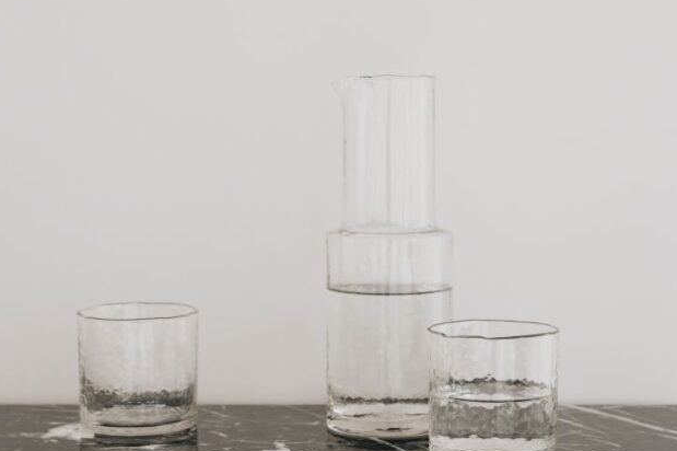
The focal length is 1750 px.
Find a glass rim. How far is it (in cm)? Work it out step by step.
Pixel: (495, 336)
Endpoints: (428, 330), (559, 330)
Size in the image = 559 − 428 = 131 px
Real size ≈ 9.0 cm
Distance from the camera = focal length × real size / size in the image = 1750 × 9.0 / 131 = 120.2 cm
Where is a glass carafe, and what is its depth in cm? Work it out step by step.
Pixel: (384, 261)
Endpoints: (377, 435), (390, 76)
Size in the image = √((390 − 377)² + (435 − 76)²) = 359 px
Real size ≈ 24.4 cm
Distance from the camera = focal length × real size / size in the image = 1750 × 24.4 / 359 = 118.9 cm
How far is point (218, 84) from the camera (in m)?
1.29
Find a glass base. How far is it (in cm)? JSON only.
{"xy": [492, 450], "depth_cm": 110.1}
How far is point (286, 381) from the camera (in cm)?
131.3
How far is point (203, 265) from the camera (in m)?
1.31
